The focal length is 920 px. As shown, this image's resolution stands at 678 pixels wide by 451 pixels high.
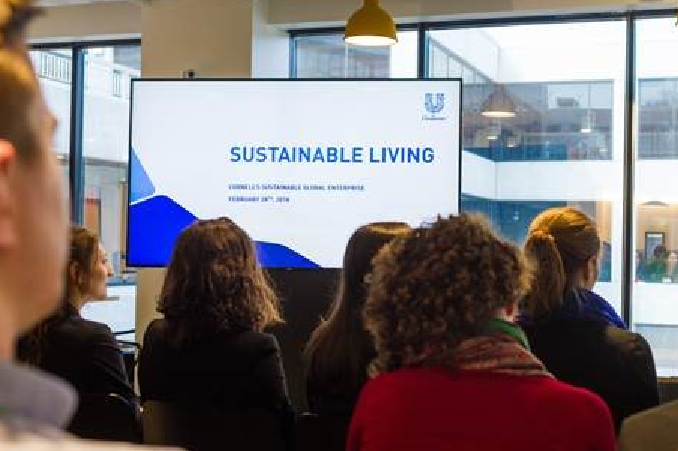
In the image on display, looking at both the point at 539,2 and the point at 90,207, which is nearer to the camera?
the point at 539,2

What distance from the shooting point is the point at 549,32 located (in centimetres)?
656

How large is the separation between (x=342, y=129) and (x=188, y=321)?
2846 mm

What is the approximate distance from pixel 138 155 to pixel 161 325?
3.05 meters

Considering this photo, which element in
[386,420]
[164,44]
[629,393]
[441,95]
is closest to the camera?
[386,420]

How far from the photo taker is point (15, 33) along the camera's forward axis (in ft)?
2.14

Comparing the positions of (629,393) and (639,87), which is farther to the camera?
(639,87)

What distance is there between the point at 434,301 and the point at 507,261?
224 millimetres

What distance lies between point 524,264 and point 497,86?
4593mm

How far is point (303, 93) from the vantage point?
225 inches

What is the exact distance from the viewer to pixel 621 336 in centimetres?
271

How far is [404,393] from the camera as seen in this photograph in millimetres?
1956

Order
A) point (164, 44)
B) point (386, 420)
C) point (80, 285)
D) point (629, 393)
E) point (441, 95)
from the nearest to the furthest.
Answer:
1. point (386, 420)
2. point (629, 393)
3. point (80, 285)
4. point (441, 95)
5. point (164, 44)

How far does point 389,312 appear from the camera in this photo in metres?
2.16

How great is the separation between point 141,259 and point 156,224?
242mm

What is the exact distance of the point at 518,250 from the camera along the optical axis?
226 centimetres

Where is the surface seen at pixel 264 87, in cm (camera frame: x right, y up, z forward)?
(-46, 86, 580)

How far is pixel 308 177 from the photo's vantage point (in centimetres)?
565

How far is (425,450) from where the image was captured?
1.89 metres

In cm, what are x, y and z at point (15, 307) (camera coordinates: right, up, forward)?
(-22, -6, 64)

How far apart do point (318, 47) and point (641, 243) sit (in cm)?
285

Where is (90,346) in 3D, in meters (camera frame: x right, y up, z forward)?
(-0.80, -0.39, 3.00)

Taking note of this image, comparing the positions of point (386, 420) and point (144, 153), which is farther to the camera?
point (144, 153)
